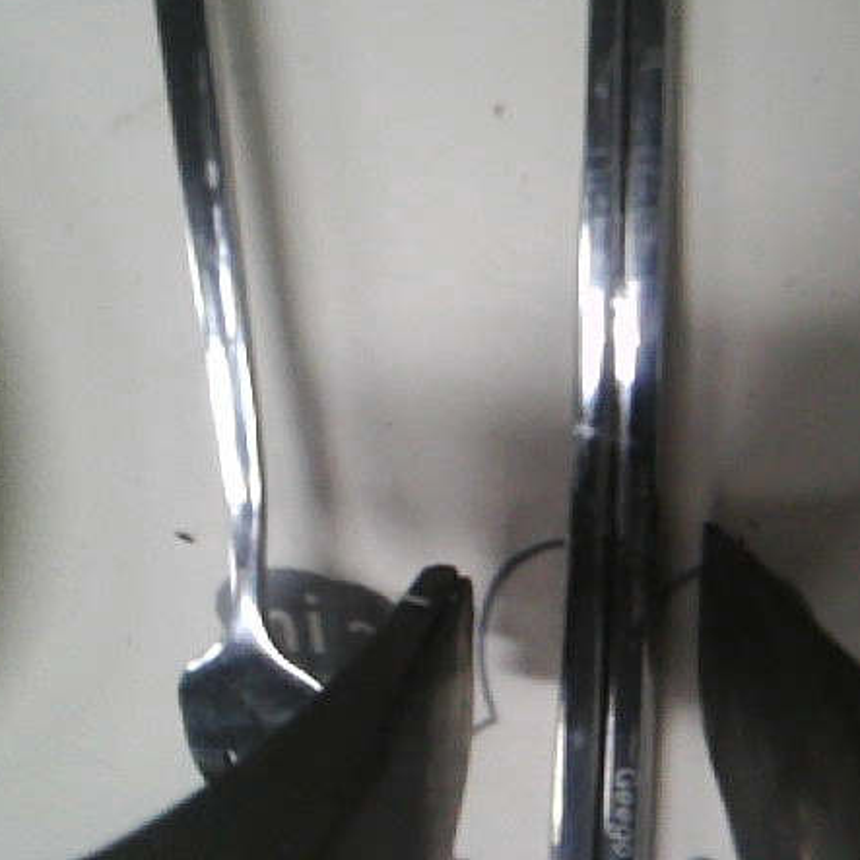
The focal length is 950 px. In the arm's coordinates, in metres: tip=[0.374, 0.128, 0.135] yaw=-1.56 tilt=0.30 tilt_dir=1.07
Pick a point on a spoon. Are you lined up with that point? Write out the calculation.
Spoon: pixel (239, 690)
Going straight down, the gripper lands at: (617, 593)
Gap right in the image ≈ -0.051 m
Gap up in the image ≈ -0.014 m
Image right, in the arm's axes = (cos(yaw), sin(yaw)) = (cos(-1.56), sin(-1.56)) = (0.011, -1.000)
Image up, in the arm's axes = (-sin(yaw), cos(yaw)) = (1.000, 0.011)
Move = gap right * image right + gap up * image up = -0.051 * (0.011, -1.000) + (-0.014) * (1.000, 0.011) = (-0.015, 0.051) m
Target = tip + move = (0.374, 0.128) + (-0.015, 0.051) = (0.359, 0.179) m
Distance to move = sqrt((-0.015)^2 + 0.051^2) = 0.053 m
Lined up (within 0.02 m)? 0.053 >= 0.02, so no
